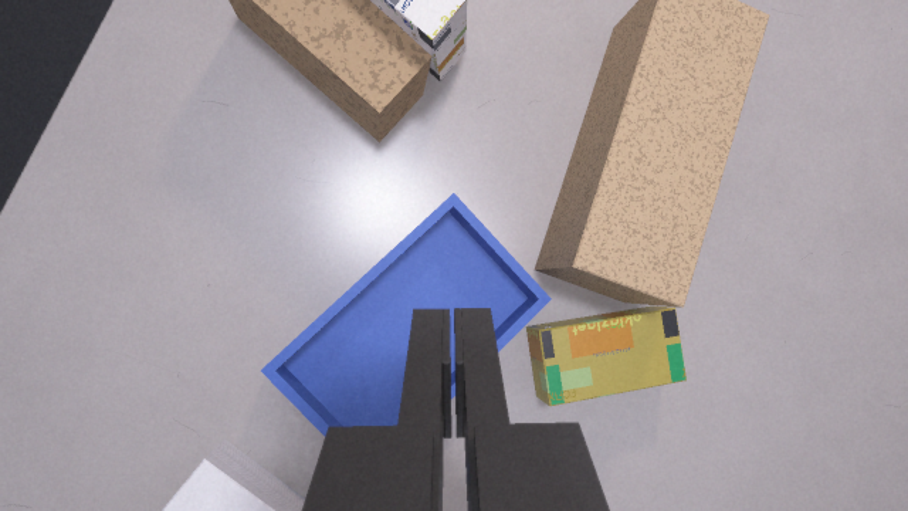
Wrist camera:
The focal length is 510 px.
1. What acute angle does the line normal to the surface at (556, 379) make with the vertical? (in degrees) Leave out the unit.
0
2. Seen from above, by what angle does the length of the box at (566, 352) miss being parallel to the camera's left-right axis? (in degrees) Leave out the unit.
8
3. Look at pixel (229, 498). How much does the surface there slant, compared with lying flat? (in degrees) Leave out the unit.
0
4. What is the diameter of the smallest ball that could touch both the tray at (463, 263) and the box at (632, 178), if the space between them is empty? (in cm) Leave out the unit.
1.0
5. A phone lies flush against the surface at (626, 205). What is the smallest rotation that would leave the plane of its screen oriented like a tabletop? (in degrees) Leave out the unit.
0
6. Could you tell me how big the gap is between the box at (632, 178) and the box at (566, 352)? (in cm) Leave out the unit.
0.5
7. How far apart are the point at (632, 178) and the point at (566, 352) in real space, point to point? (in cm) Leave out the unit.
10.0
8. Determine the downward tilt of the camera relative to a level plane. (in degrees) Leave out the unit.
81
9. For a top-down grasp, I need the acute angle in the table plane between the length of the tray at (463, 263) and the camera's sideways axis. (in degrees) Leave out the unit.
43
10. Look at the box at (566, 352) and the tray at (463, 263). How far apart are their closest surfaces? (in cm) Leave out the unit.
0.7
